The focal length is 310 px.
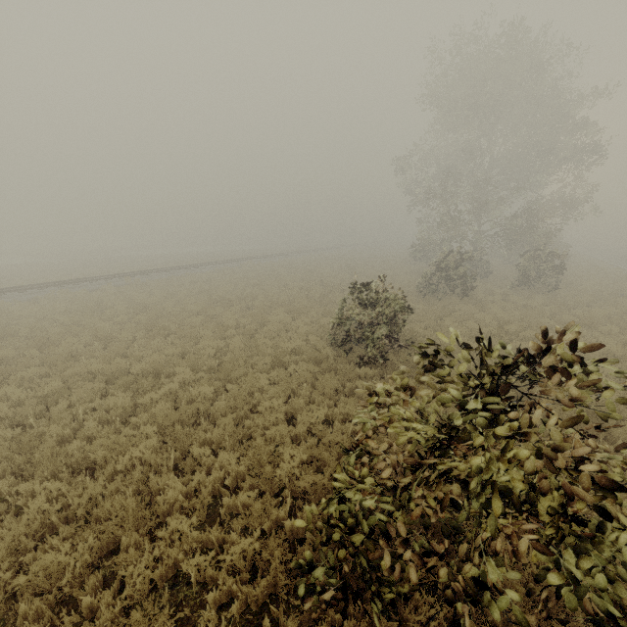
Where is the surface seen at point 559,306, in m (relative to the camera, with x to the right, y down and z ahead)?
(12.96, -0.39, 16.48)

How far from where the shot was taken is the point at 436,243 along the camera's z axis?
96.1 feet

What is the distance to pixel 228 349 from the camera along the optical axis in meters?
12.2

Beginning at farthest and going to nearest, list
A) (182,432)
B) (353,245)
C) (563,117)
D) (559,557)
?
(353,245) → (563,117) → (182,432) → (559,557)

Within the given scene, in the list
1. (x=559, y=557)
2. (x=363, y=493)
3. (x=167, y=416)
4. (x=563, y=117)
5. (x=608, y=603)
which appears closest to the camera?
(x=608, y=603)

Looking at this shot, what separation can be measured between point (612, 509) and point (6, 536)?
7.33 m

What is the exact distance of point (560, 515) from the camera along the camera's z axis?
2.50 meters

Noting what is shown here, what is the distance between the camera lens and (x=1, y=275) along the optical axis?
3127cm

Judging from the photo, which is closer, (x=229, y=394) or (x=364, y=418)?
(x=364, y=418)

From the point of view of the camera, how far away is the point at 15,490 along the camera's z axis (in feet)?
18.5

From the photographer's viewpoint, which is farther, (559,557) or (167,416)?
(167,416)

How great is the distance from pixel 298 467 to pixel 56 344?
39.8ft

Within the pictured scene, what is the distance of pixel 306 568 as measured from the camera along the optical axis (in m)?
3.58

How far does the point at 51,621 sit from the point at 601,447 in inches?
271

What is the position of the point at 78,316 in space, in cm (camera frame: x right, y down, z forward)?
(-1250, 18, 1670)

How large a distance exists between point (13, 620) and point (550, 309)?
1998 centimetres

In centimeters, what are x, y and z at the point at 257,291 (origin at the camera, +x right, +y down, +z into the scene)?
(-383, -150, 2130)

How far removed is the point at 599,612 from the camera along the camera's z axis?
107 inches

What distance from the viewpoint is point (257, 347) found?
38.1 feet

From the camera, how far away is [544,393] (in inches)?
110

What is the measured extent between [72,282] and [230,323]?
17.7m
